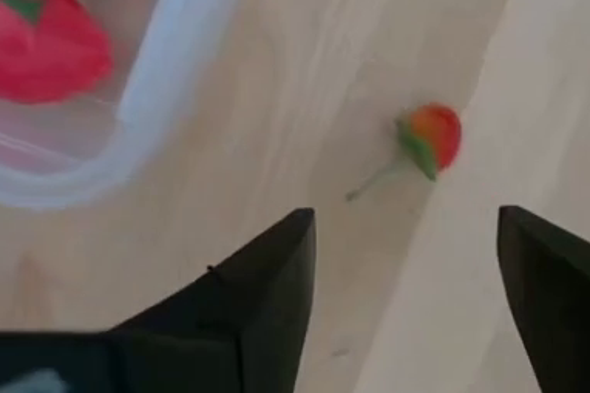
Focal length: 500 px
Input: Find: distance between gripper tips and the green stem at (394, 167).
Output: 96 millimetres
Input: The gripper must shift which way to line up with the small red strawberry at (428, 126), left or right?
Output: right
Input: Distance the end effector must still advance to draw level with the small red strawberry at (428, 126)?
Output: 89 millimetres
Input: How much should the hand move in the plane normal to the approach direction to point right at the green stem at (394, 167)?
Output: 5 millimetres to the right, 26 millimetres down
